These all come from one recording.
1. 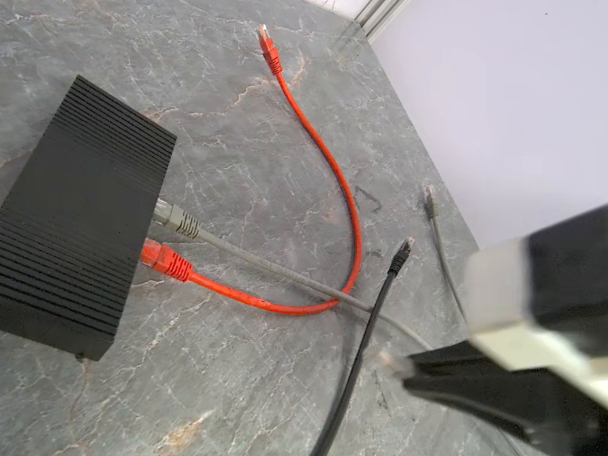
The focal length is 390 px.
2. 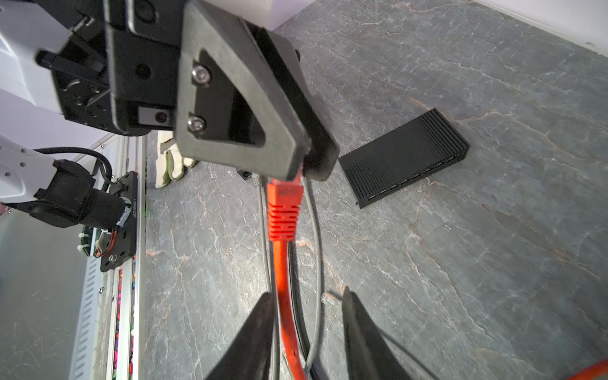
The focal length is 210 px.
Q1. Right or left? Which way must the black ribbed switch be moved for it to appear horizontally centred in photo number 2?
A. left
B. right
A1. A

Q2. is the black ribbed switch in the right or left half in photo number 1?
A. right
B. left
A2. B

